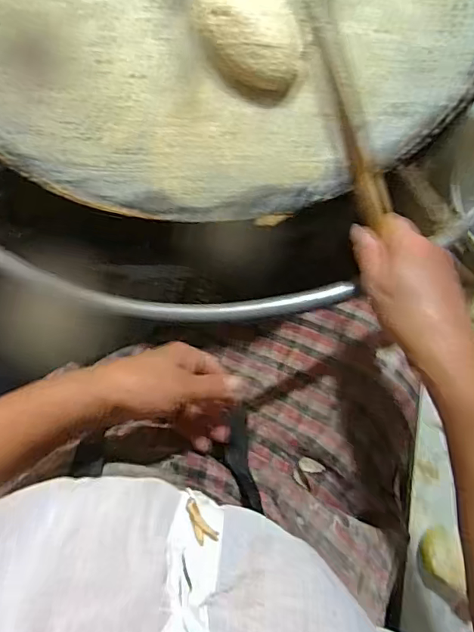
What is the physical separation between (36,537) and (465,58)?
1.666ft

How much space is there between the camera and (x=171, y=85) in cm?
42.9

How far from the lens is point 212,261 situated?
1.226 meters

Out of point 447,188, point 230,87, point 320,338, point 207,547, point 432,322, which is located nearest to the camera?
point 207,547

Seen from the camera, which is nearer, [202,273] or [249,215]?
[249,215]

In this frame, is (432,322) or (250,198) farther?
(250,198)

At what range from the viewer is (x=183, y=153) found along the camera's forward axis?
0.433m

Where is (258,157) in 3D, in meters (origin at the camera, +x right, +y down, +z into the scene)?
(0.020, -0.152, 0.429)

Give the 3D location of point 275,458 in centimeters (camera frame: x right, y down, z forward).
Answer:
(3.7, 13.7, 51.9)

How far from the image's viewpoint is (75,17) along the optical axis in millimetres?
430

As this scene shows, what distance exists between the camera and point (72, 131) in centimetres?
43.3

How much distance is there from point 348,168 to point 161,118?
0.614 feet

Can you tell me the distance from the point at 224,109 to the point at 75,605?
382 mm

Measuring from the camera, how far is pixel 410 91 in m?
0.427

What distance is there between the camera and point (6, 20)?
43.1cm

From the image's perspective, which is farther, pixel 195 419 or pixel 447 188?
pixel 447 188

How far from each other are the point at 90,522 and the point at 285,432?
0.299 meters

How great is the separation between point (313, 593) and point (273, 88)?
374mm

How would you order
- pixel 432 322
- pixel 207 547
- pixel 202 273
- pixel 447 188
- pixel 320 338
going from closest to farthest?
pixel 207 547 → pixel 432 322 → pixel 320 338 → pixel 447 188 → pixel 202 273

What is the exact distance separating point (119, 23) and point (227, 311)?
310 millimetres

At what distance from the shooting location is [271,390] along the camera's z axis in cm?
57.0

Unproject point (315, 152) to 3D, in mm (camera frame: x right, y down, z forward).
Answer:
(74, -156, 427)

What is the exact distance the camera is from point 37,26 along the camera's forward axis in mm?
432
